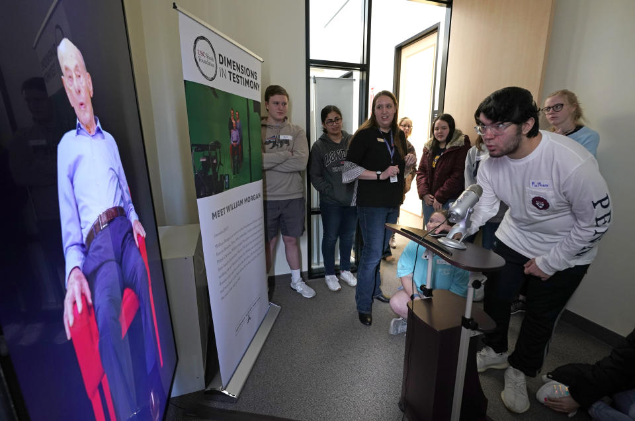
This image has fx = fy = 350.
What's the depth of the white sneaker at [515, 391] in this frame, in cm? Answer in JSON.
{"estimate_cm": 178.4}
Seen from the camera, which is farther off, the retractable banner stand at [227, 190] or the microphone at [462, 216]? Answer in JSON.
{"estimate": "retractable banner stand"}
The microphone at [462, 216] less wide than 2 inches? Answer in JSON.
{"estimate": false}
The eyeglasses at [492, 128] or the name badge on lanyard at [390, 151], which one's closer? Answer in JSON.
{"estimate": "eyeglasses"}
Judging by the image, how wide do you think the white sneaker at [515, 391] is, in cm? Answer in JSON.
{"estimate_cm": 13.2}
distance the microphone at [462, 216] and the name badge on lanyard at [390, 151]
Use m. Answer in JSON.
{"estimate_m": 1.063}
